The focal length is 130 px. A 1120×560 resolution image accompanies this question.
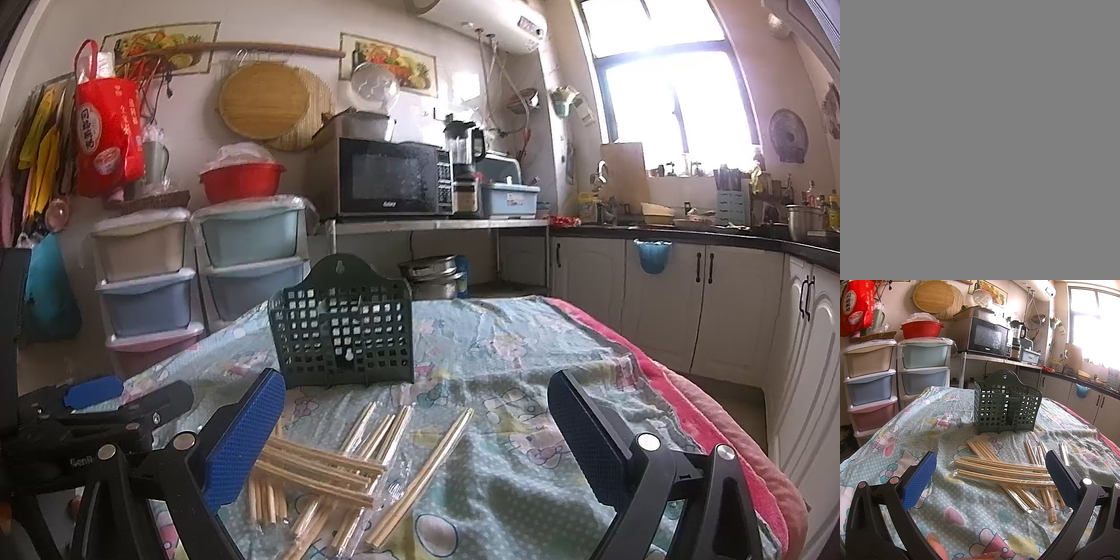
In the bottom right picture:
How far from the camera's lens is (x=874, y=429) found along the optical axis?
61.2 centimetres

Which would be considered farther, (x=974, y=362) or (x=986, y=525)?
(x=974, y=362)

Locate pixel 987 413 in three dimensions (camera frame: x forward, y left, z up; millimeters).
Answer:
(330, -18, 15)

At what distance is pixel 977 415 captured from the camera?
1.105ft

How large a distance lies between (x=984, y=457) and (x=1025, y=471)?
3.27 inches

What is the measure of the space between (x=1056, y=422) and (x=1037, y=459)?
26.1 cm

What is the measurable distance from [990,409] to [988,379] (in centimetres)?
9.5

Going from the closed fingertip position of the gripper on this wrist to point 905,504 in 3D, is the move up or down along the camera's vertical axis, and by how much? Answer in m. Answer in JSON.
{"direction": "down", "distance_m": 0.017}

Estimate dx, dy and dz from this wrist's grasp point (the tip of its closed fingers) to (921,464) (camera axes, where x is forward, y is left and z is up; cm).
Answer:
(-4.3, 5.2, -0.1)

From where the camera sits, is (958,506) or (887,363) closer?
(958,506)

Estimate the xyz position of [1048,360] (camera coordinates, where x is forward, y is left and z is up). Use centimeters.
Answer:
(173.5, -106.6, 94.1)

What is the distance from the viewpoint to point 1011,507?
0.516ft

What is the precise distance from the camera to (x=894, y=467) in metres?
0.200

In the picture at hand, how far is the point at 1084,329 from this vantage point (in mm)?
1247

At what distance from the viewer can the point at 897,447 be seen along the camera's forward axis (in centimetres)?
23.9

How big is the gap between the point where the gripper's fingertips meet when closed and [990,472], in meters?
0.102

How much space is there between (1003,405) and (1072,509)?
0.895 feet

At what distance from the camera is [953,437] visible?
31.3 cm

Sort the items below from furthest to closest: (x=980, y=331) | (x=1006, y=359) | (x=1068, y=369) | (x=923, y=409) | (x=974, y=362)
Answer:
(x=1068, y=369)
(x=974, y=362)
(x=1006, y=359)
(x=980, y=331)
(x=923, y=409)

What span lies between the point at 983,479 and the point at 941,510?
0.085 metres

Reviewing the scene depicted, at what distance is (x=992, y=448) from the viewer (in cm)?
29.1

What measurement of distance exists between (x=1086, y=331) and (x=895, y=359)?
253.3 cm

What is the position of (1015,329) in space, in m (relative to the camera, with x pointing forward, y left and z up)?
(1.052, -0.333, 0.896)

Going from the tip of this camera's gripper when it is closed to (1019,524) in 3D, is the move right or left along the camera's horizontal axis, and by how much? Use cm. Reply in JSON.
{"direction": "right", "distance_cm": 4.1}

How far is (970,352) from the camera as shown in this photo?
2.706ft

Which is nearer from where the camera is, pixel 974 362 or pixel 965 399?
pixel 965 399

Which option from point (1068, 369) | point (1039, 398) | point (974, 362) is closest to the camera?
point (1039, 398)
